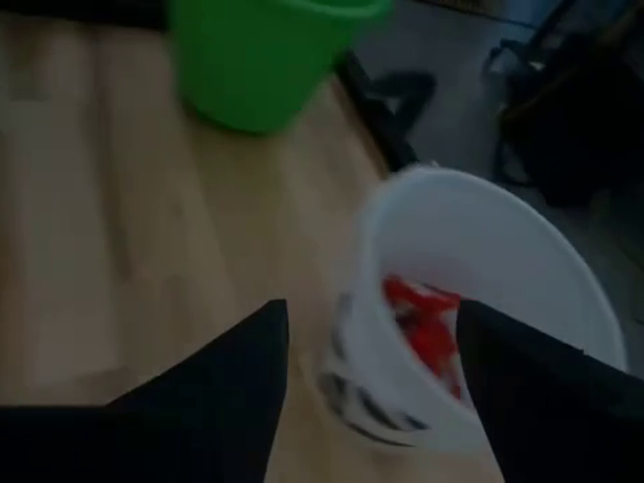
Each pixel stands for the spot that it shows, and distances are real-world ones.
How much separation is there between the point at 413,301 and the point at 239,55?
0.639ft

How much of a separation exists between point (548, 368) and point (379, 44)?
2.530 m

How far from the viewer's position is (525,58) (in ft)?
8.951

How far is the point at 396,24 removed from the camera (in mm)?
2549

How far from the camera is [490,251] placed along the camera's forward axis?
262mm

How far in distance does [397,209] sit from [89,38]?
30.6 centimetres

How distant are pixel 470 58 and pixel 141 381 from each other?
9.489ft

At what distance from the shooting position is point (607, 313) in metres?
0.224

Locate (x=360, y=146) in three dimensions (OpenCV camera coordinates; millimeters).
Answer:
(37, -89, 413)

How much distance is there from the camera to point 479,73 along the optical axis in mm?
2597

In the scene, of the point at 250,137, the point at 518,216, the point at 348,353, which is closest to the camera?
the point at 348,353

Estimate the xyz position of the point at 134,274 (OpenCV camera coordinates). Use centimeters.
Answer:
(-11.2, 2.0, 26.4)

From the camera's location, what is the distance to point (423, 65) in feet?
7.862

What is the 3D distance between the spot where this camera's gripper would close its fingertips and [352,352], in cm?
9.7

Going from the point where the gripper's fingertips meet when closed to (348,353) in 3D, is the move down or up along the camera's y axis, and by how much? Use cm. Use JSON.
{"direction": "down", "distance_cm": 3.4}

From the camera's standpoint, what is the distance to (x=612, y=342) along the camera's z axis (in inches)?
8.31

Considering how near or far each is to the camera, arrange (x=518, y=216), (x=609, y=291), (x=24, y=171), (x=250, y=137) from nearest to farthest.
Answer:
1. (x=518, y=216)
2. (x=24, y=171)
3. (x=250, y=137)
4. (x=609, y=291)

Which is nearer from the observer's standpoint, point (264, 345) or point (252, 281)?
point (264, 345)

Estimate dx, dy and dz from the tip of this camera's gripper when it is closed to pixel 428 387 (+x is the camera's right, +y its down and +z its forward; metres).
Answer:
(0.026, 0.035, 0.052)

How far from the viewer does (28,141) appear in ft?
0.947

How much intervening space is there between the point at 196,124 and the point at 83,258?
145 millimetres

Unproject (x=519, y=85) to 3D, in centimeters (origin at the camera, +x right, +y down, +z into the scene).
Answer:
(103.3, -81.5, 223.4)

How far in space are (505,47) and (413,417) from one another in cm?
319.6

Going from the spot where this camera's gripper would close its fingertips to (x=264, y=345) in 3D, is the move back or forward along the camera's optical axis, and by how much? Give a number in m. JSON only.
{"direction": "back", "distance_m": 0.027}

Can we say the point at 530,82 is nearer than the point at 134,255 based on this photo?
No

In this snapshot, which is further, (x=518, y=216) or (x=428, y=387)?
(x=518, y=216)

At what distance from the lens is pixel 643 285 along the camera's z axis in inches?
75.97
